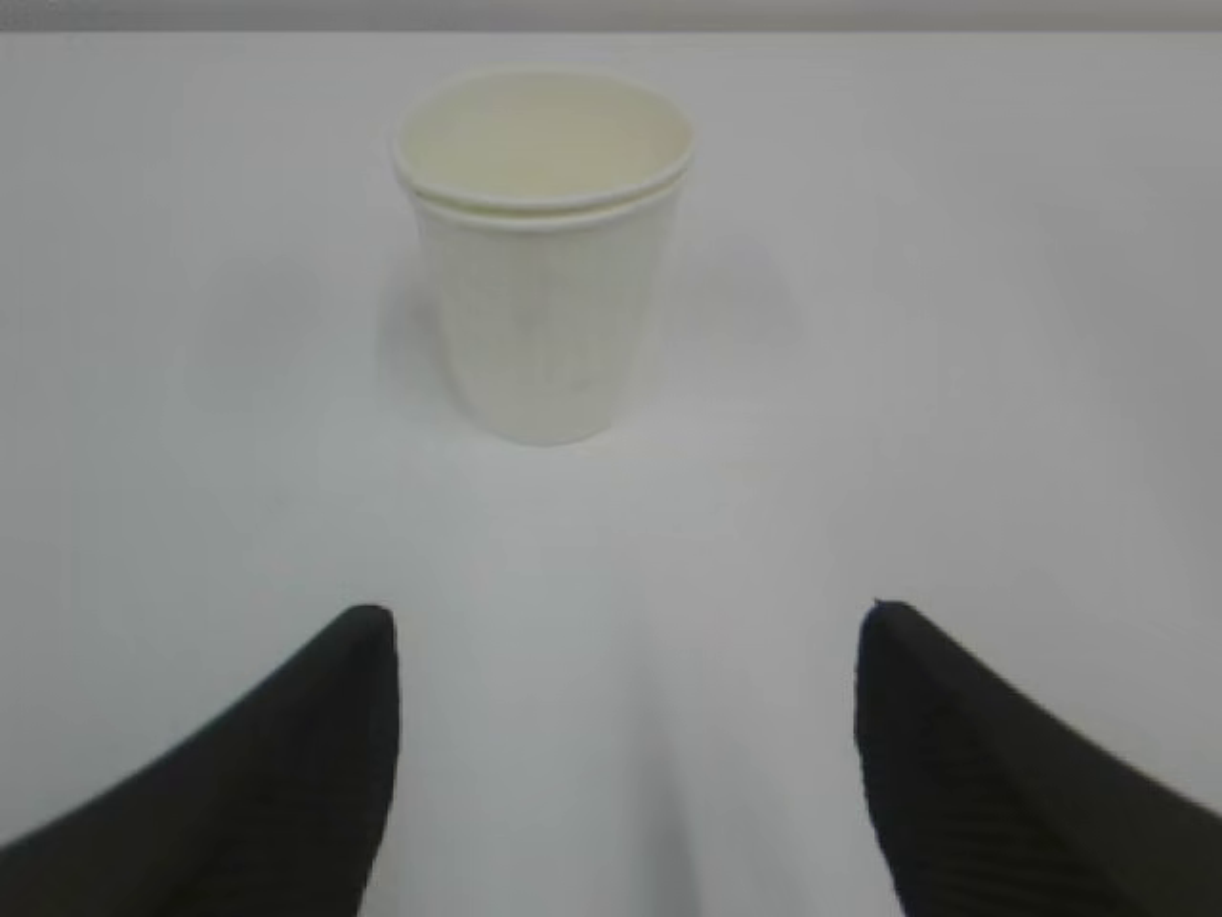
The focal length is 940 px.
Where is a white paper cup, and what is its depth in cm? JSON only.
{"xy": [541, 176], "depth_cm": 26.8}
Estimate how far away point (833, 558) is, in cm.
24.5
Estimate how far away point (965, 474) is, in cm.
26.9
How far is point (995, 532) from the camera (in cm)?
25.4
